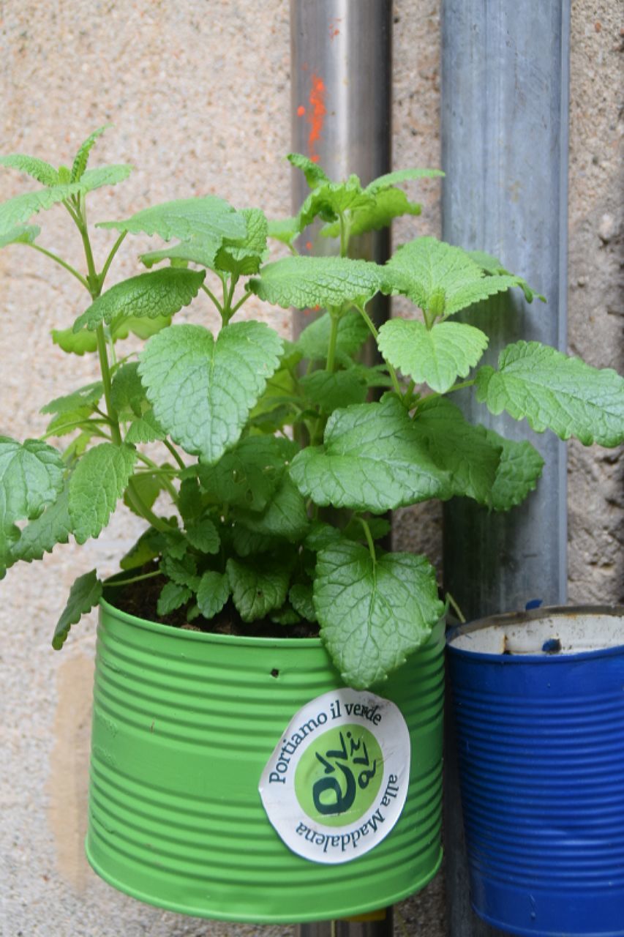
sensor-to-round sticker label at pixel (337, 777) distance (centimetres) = 59
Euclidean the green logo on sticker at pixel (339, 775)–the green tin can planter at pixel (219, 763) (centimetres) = 5
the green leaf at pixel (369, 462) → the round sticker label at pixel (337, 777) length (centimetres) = 14
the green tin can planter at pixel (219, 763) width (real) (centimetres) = 16
